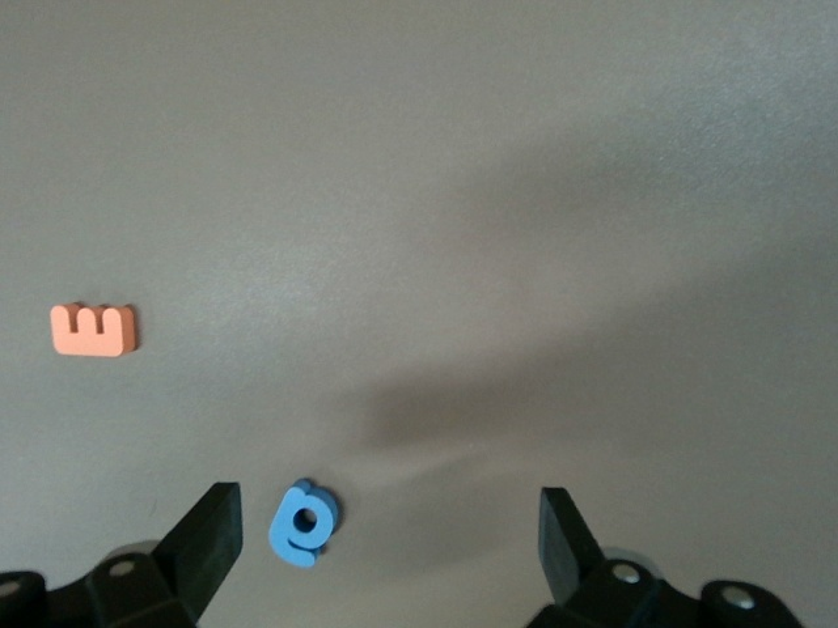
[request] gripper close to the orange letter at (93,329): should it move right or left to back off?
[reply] Right.
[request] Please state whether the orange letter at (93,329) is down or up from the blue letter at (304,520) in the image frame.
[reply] Up.
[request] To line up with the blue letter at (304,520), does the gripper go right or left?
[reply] Left.
